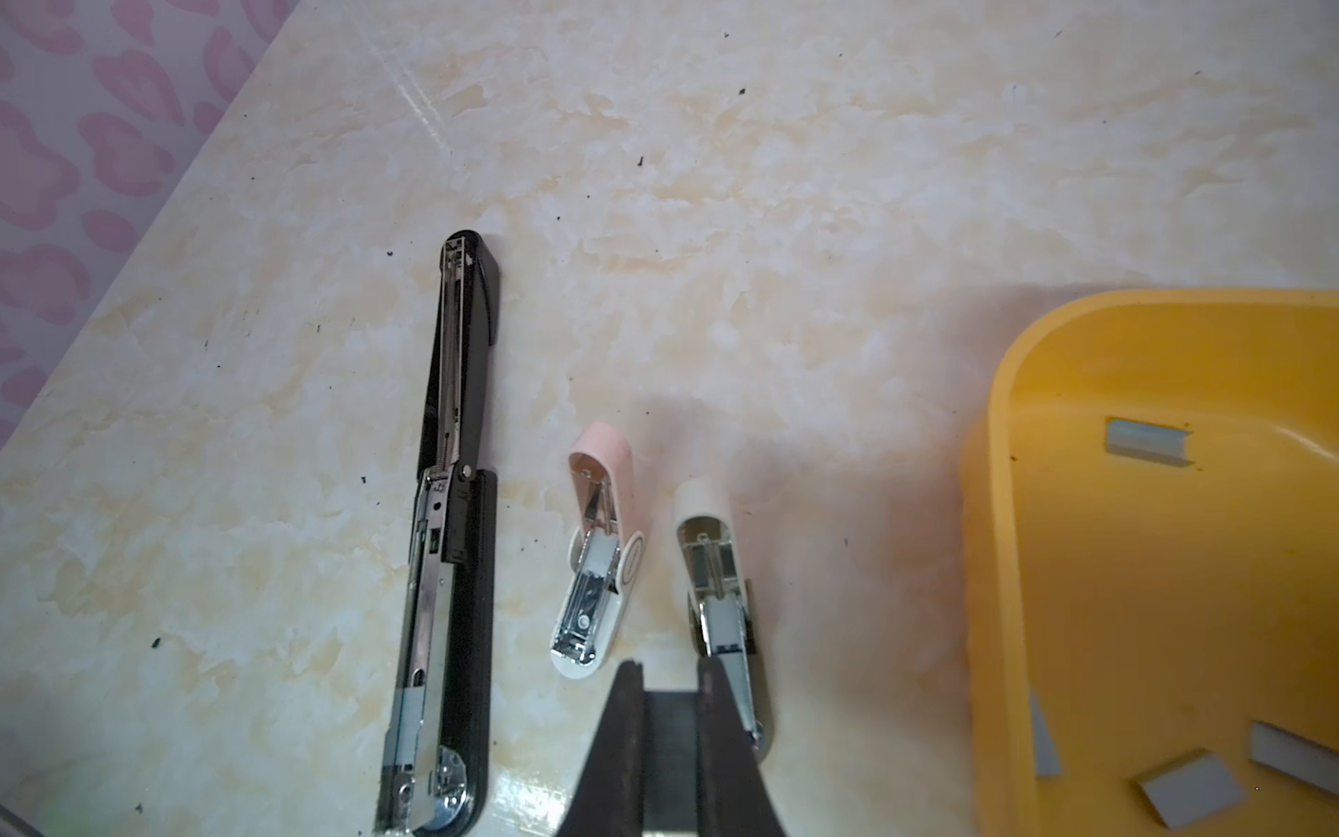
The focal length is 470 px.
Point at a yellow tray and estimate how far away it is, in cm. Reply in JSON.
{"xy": [1155, 577], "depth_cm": 18.2}
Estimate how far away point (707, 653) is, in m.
0.192
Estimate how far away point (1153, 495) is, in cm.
19.1
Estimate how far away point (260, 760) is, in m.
0.231
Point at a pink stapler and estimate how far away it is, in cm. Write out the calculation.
Location: (607, 547)
Opposite edges: (590, 674), (613, 427)
Span in the image = sqrt((613 - 590)^2 + (674 - 427)^2) = 248 px
True span: about 10.8 cm
Depth = focal length * true span / span in the image = 470 * 10.8 / 248 = 20.5 cm
